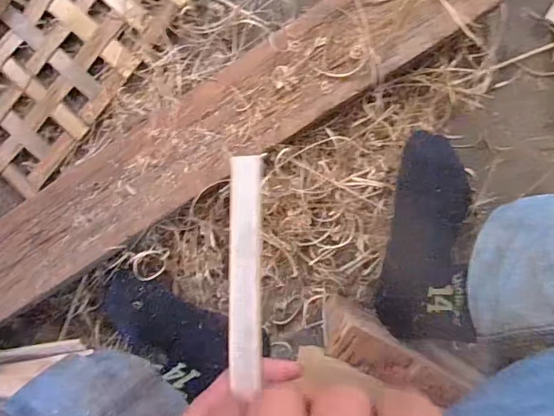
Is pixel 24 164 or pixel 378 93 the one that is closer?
pixel 378 93

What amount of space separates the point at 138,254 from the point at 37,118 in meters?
0.235

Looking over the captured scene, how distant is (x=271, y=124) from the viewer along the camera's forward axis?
1.642 feet

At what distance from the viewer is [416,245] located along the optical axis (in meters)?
0.543

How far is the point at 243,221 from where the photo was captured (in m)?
0.314

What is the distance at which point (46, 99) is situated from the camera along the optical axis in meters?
0.553

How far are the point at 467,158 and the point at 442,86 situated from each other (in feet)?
0.299

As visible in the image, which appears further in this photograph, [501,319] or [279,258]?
[279,258]

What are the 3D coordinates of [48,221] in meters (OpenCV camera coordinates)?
(-0.285, 0.014, 0.534)

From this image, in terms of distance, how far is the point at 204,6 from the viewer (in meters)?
0.524

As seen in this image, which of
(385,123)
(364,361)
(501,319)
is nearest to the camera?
(501,319)

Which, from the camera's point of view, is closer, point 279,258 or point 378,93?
point 378,93

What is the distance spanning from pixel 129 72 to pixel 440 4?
378 mm

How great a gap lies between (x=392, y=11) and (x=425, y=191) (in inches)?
8.34

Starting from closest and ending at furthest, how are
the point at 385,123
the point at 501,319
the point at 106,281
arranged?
1. the point at 501,319
2. the point at 385,123
3. the point at 106,281

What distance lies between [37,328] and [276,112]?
427 mm

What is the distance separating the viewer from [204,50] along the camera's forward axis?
20.99 inches

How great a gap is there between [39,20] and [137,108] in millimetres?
184

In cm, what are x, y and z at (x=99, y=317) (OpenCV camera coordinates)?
(-23.6, 14.1, 59.1)

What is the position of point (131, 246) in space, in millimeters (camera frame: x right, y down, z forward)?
(-185, 46, 557)

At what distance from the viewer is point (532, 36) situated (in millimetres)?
520

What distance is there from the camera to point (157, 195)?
0.523 m

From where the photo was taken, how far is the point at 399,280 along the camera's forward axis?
0.550m
